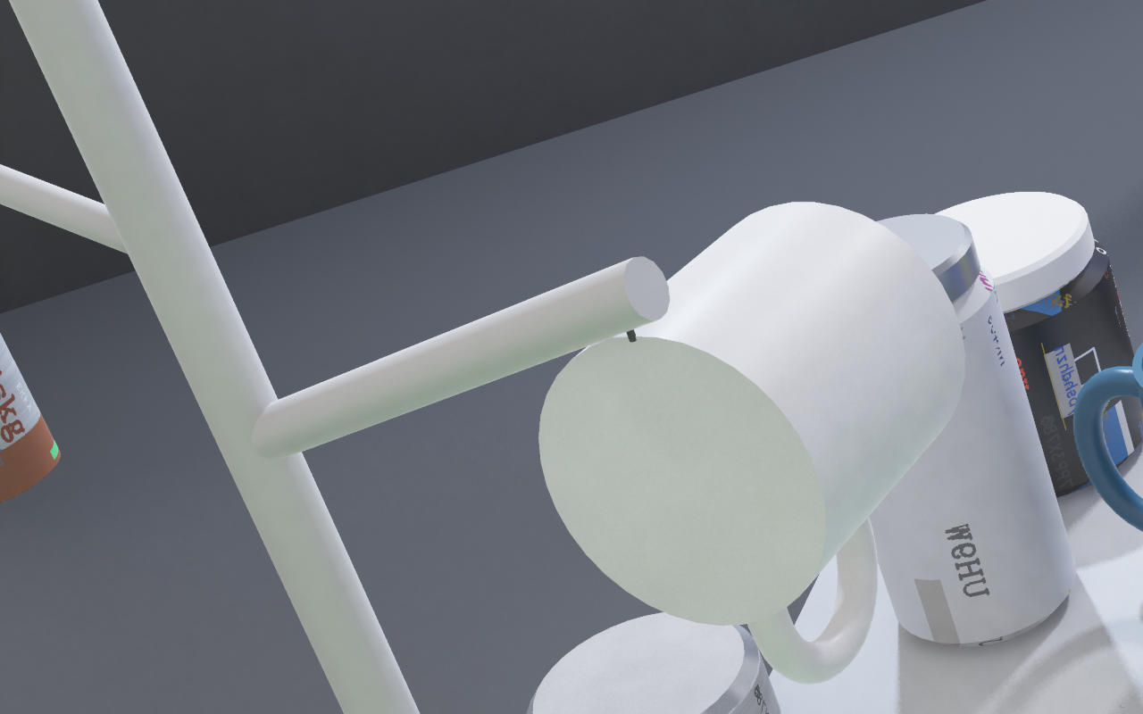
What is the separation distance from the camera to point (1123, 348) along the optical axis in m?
0.795

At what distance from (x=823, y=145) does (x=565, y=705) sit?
0.580m

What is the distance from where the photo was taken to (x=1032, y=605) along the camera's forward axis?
28.42 inches

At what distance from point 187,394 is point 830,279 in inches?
31.84

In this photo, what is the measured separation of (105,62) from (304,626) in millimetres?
154

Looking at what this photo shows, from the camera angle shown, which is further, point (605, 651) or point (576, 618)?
point (576, 618)

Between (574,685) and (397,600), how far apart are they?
7.65 inches

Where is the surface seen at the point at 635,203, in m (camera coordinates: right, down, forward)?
(0.038, -0.091, 1.250)

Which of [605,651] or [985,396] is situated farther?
[605,651]

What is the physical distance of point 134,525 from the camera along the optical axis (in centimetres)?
108.0

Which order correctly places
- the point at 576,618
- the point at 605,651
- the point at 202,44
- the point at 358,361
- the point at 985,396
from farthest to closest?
the point at 202,44
the point at 358,361
the point at 576,618
the point at 605,651
the point at 985,396

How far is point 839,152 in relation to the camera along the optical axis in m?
1.210

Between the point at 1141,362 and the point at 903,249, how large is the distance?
215 millimetres

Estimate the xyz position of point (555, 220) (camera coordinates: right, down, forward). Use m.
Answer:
(-0.009, -0.082, 1.271)

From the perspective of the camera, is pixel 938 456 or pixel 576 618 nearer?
pixel 938 456

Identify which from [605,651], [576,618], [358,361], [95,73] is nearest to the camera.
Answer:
[95,73]

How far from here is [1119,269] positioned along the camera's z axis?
0.958 m

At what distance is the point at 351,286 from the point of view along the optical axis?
1.290 metres

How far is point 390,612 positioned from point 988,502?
302mm

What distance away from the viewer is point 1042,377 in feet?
2.541

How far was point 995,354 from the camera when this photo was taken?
69.3cm

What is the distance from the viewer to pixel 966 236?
0.691 m

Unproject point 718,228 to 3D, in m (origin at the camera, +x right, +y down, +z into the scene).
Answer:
(0.082, -0.071, 1.169)
